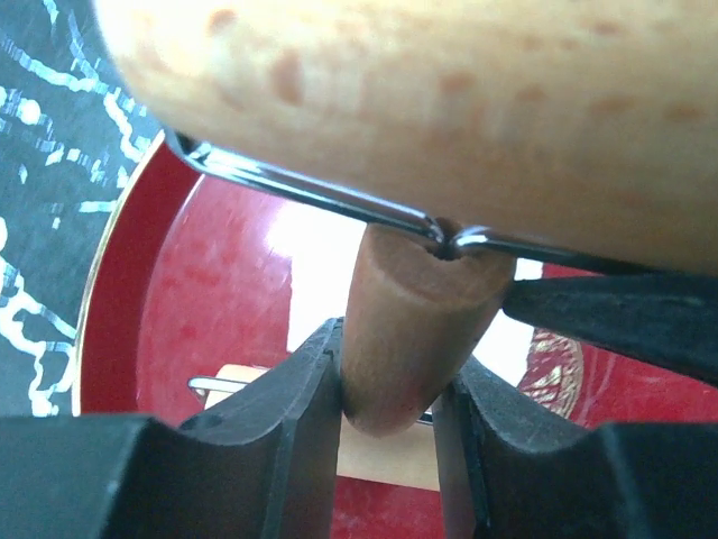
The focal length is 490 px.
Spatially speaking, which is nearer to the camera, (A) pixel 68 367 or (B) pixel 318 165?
(B) pixel 318 165

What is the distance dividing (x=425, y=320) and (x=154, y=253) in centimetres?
14.6

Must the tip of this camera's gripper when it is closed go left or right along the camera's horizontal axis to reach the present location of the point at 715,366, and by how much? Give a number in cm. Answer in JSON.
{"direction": "right", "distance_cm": 2.2}

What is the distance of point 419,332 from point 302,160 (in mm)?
35

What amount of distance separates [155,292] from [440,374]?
0.447 feet

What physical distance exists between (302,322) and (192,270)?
0.151 ft

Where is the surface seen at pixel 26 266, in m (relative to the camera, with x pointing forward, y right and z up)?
(0.190, -0.125, 0.001)

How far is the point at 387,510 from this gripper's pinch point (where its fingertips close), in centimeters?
7.2

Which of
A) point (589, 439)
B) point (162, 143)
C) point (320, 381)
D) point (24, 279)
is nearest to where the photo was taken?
point (589, 439)

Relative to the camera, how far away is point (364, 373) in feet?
0.31

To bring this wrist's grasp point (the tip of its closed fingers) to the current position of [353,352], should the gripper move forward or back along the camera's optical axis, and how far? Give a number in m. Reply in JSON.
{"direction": "back", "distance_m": 0.059}

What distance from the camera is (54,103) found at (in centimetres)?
19.2

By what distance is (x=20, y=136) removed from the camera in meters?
0.19

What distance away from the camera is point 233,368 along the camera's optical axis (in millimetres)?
184

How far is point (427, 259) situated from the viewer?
0.07m

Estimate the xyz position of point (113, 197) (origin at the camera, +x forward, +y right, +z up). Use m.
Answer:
(0.192, -0.093, 0.028)

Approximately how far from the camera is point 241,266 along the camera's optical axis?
7.42 inches

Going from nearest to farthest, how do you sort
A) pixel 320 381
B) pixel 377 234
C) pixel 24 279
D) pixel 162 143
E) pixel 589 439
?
pixel 589 439 < pixel 377 234 < pixel 320 381 < pixel 162 143 < pixel 24 279

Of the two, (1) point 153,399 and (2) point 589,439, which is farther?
(1) point 153,399

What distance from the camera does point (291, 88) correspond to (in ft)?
0.13

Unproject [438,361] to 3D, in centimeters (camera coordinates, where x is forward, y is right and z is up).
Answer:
(7.9, 1.3, -1.5)

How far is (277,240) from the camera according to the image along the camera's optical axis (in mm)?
189

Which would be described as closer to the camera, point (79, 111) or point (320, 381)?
point (320, 381)

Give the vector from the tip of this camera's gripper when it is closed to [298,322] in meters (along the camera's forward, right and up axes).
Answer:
(0.036, -0.031, -0.001)

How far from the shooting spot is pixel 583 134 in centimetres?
3.6

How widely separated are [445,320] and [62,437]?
4.7cm

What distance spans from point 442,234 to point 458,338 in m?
0.02
